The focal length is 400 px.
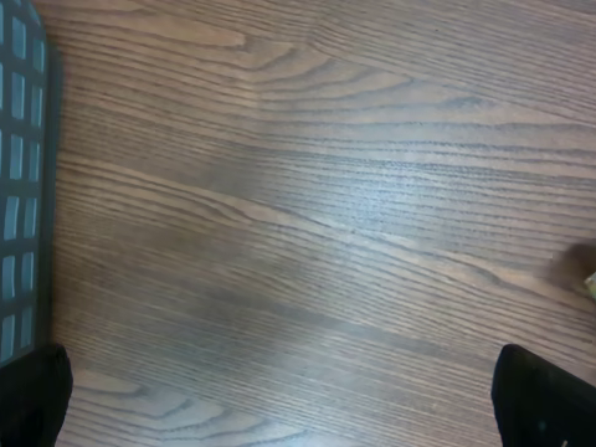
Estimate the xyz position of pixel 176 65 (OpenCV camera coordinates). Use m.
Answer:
(-0.094, -0.122, 0.306)

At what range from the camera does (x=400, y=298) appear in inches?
12.41

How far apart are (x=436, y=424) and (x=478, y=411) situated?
1.35 inches

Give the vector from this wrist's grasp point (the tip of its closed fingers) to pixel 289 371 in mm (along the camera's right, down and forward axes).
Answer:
(-1, 82, 218)

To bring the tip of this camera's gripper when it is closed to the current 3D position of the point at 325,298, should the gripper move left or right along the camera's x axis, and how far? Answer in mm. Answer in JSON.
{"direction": "right", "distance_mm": 27}

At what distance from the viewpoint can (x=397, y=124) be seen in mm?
313

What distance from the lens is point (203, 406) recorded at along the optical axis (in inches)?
12.27

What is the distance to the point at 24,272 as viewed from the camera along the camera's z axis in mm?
255

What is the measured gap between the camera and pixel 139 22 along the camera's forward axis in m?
0.304

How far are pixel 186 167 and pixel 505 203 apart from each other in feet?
0.810

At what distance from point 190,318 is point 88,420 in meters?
0.117

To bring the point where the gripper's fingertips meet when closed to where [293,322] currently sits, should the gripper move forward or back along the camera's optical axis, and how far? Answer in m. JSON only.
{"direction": "forward", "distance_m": 0.218}

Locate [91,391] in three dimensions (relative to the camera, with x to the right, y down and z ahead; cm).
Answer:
(-16.4, 13.3, 30.8)

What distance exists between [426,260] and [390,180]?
2.64 inches

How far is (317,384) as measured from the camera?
314 millimetres

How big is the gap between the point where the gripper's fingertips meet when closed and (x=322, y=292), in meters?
0.220

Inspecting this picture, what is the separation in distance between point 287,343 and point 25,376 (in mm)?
253

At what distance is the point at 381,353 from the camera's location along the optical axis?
0.316m

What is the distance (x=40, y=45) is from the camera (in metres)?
0.261

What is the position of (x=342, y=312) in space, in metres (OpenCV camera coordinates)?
(0.034, 0.069, 0.314)

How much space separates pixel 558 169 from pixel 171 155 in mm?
297

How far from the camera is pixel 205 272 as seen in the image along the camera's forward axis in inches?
12.19
